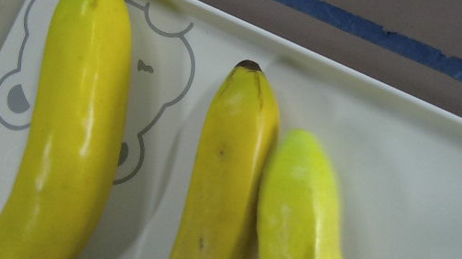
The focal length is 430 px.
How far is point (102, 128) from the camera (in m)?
0.20
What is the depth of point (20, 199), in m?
0.20
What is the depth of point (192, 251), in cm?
17.7
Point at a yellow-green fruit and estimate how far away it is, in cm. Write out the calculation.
Pixel: (60, 191)
Edges: (31, 123), (119, 146)
Size in pixels = √((119 − 31)² + (146 − 123)²) = 91 px
True size ≈ 4.2 cm
Distance = focal length × true size / size in pixels = 430 × 4.2 / 91 = 19.8 cm
